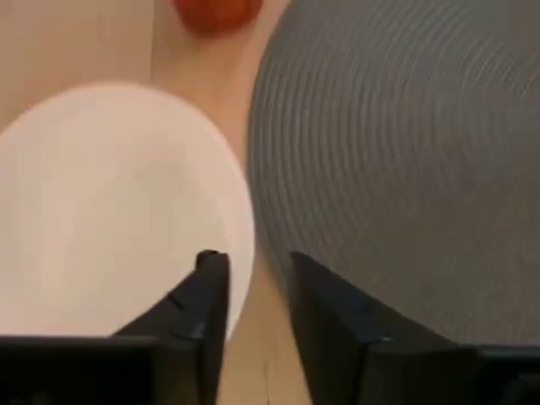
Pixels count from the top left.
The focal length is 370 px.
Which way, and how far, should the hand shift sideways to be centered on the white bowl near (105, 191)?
Left by 8.6 centimeters
